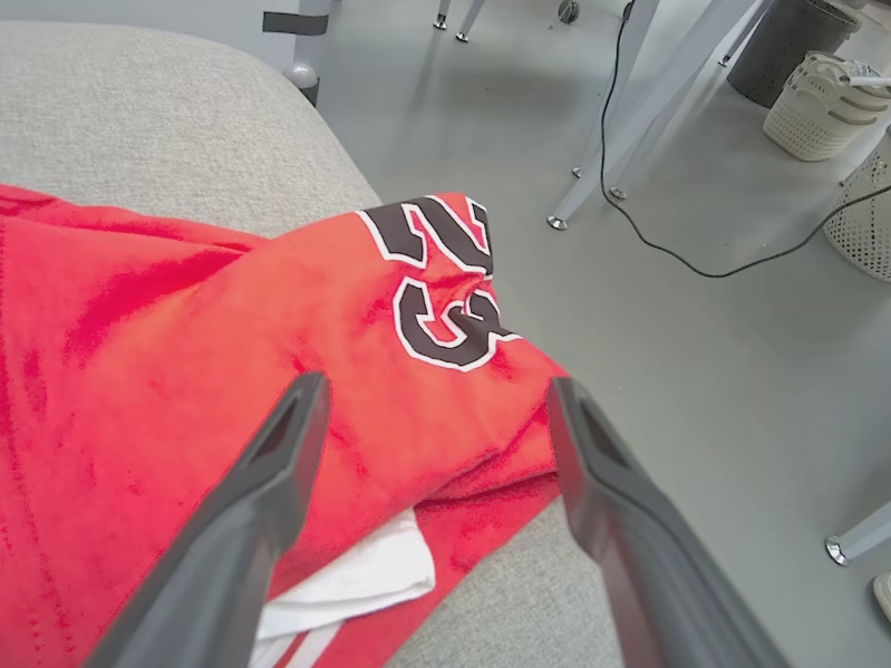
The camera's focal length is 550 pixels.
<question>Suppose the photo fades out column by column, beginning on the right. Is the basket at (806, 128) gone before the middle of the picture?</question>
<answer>yes</answer>
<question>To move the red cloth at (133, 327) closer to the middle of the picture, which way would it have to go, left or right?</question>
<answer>right</answer>
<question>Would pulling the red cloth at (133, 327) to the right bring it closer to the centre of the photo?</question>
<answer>yes</answer>
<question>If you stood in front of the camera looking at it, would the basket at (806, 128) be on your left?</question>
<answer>yes</answer>
